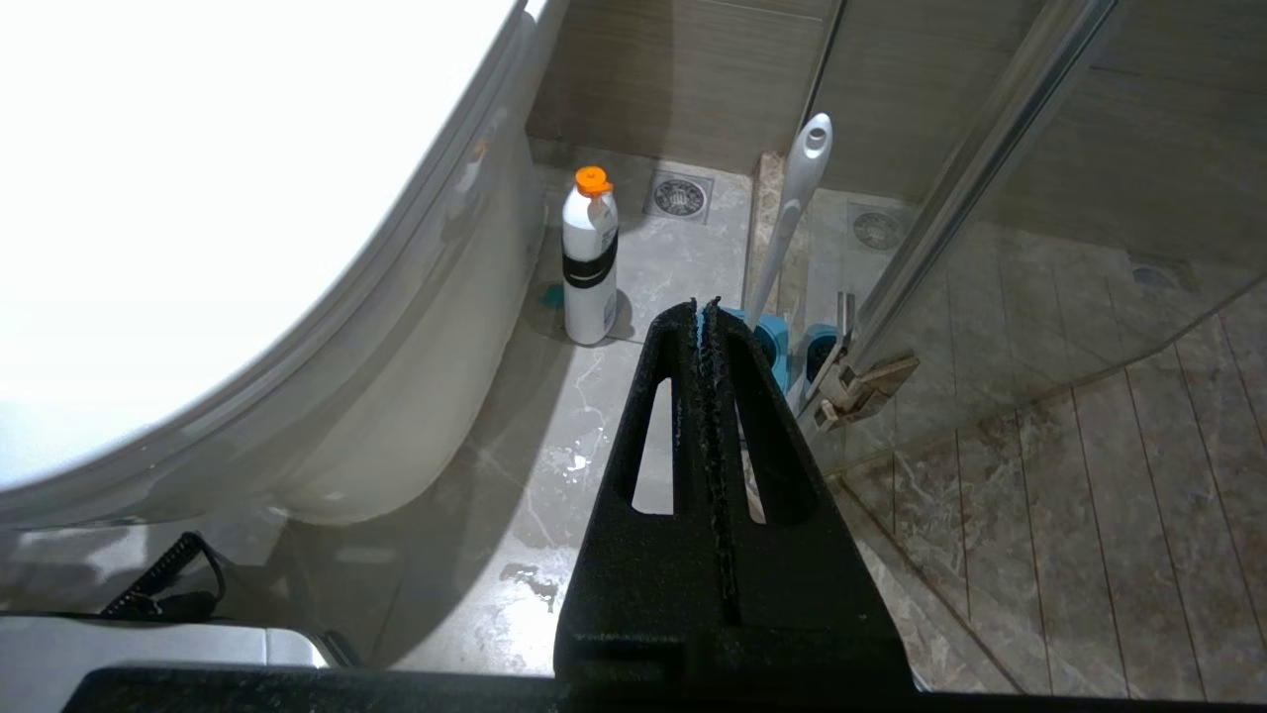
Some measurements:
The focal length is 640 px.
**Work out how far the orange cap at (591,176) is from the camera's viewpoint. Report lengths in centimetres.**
about 59.0cm

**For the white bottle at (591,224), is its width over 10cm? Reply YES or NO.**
NO

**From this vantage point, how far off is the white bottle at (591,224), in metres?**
about 0.607m

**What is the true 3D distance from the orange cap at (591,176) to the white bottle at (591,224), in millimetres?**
about 44mm

